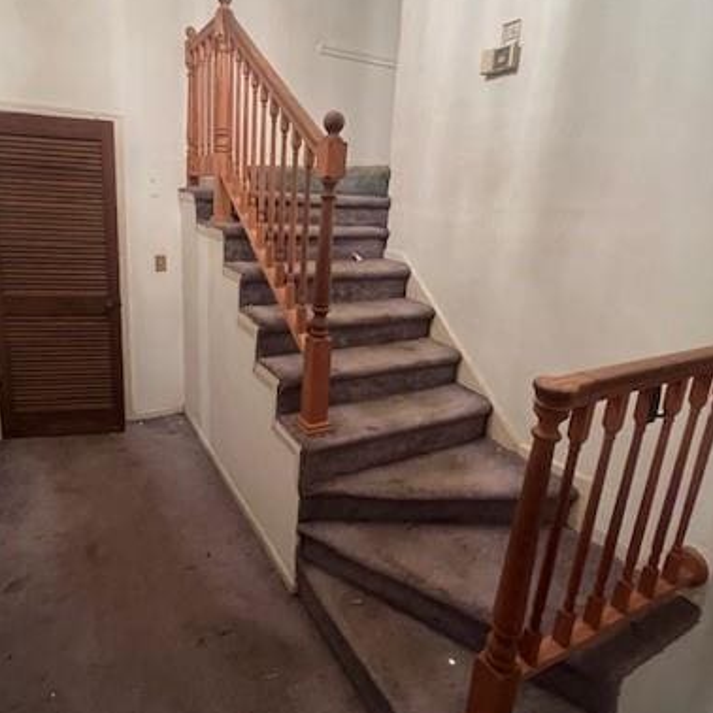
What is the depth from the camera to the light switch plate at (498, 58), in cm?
226.0
